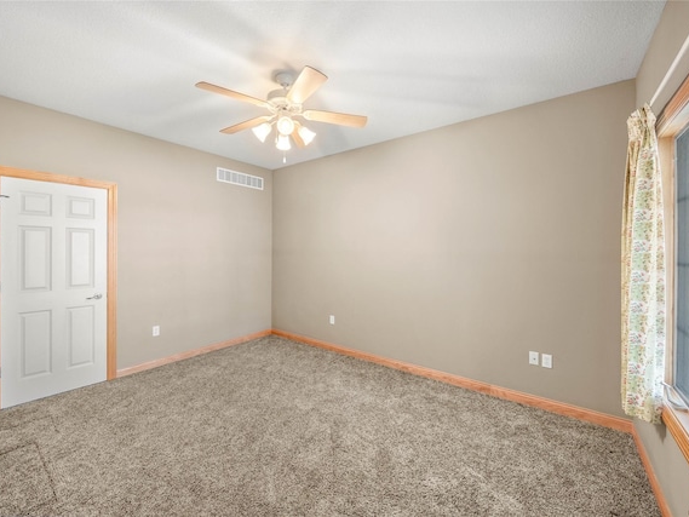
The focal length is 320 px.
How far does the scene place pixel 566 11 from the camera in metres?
1.81

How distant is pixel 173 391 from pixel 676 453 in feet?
11.6

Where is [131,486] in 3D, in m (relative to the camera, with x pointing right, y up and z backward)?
(-1.23, -1.32, -1.83)

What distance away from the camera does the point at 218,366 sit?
369 cm

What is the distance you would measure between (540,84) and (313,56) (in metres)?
1.77

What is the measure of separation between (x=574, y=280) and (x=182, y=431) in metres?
3.31

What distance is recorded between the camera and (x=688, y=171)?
176 centimetres

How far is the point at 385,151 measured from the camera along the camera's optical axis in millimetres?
3809

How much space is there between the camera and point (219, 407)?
2.75 m

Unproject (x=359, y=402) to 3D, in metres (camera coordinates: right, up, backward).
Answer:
(0.13, -1.29, -2.90)

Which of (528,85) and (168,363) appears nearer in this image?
(528,85)

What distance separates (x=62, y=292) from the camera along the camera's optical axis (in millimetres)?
2965

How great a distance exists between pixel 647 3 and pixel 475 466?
2.80m

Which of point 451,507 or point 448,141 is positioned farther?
point 448,141

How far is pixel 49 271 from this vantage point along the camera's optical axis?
2.88 meters

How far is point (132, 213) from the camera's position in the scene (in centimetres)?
345

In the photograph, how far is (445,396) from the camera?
3.03m

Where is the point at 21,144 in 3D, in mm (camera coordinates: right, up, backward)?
(-2803, 986, -2711)

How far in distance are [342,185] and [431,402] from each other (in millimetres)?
2719

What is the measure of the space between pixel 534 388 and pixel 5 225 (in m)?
4.74

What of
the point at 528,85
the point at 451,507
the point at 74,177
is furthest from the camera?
the point at 74,177

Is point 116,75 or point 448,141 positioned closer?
point 116,75

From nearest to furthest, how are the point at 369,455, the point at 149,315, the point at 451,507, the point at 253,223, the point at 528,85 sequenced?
the point at 451,507 < the point at 369,455 < the point at 528,85 < the point at 149,315 < the point at 253,223
